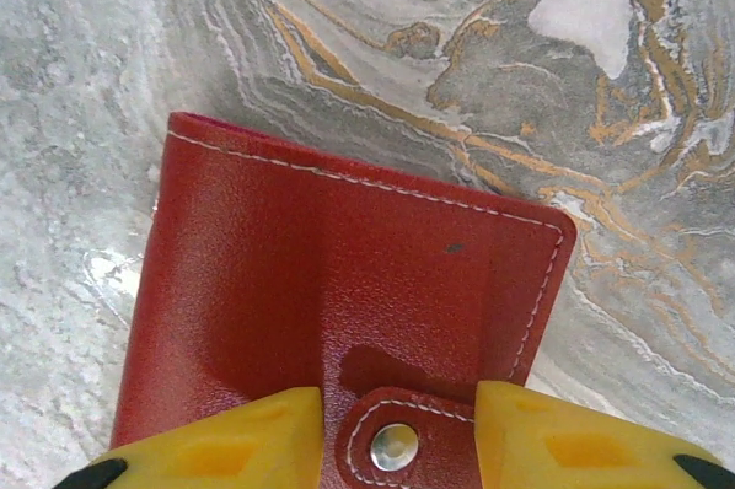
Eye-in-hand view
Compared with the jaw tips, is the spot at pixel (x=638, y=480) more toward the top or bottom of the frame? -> Bottom.
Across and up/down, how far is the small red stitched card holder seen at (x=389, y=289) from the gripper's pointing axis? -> Left by 0.2 centimeters / up by 2.3 centimeters.
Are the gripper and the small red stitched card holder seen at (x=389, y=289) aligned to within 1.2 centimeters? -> no
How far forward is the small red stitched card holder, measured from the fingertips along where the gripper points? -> Approximately 0.6 centimeters.
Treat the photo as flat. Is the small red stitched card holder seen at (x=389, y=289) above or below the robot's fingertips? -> Above.
